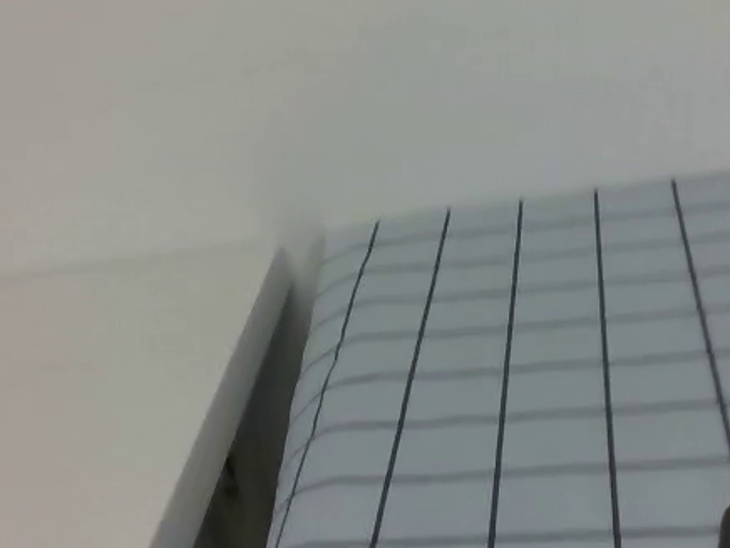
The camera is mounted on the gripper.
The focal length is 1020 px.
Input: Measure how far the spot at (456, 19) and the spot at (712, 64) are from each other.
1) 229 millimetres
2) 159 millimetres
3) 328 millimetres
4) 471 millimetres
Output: 2)
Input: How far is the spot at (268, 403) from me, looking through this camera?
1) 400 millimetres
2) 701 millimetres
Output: 2)
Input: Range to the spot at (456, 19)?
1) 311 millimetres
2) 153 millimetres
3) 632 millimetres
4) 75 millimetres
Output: 3)
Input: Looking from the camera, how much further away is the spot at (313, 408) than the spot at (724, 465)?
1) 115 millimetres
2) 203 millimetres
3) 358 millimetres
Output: 1)
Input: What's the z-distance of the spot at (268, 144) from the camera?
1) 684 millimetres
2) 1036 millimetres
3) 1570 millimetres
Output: 1)
